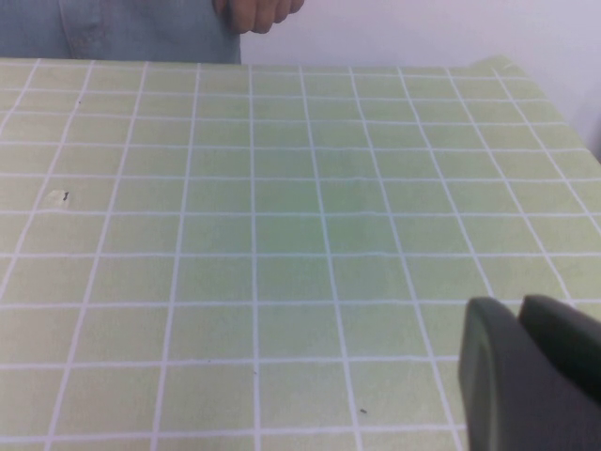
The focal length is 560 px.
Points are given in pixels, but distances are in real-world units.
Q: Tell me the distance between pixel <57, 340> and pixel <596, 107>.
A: 0.845 metres
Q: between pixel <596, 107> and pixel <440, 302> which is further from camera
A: Pixel <596, 107>
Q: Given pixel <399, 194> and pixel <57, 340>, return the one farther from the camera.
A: Pixel <399, 194>
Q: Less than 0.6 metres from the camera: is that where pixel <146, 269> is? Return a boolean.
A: True
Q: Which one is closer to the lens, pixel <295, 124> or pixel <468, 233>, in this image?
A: Pixel <468, 233>
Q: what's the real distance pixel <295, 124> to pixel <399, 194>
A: 0.131 metres
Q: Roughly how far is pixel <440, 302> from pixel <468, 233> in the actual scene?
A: 0.084 metres
